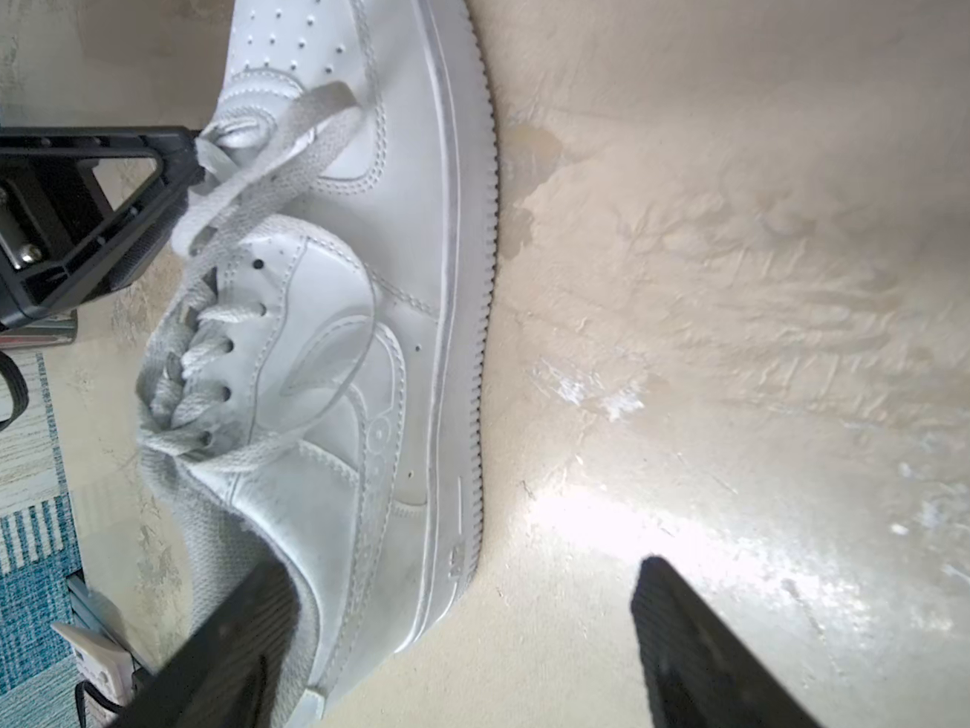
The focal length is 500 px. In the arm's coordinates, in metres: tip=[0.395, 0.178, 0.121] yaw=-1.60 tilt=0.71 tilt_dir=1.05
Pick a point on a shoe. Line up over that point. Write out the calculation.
Shoe: pixel (307, 382)
Spot straight below the gripper: (631, 422)
Error right in the picture ≈ -0.076 m
Error up in the picture ≈ 0.019 m
Picture right, in the arm's axes = (cos(yaw), sin(yaw)) = (cos(-1.60), sin(-1.60)) = (-0.029, -1.000)
Picture up, in the arm's axes = (-sin(yaw), cos(yaw)) = (1.000, -0.029)
Move = error right × picture right + error up × picture up = -0.076 × (-0.029, -1.000) + 0.019 × (1.000, -0.029) = (0.021, 0.075) m
Goal = tip + move = (0.395, 0.178) + (0.021, 0.075) = (0.416, 0.253) m
Distance to move = √(0.021² + 0.075²) = 0.078 m
Lined up before the move (within 0.02 m)? 0.078 ≥ 0.02, so no
